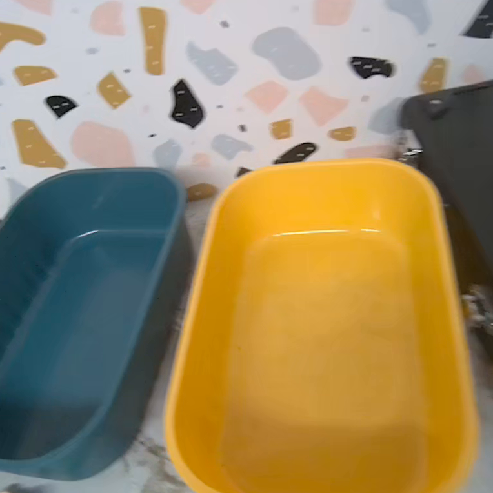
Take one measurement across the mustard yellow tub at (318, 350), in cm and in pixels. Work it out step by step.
Physical size ~ 16.4 cm
Edge pixels: (179, 342), (466, 342)
Size in the image = 466 - 179 = 287 px
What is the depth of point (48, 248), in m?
0.409
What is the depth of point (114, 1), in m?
0.335
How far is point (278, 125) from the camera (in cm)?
41.8
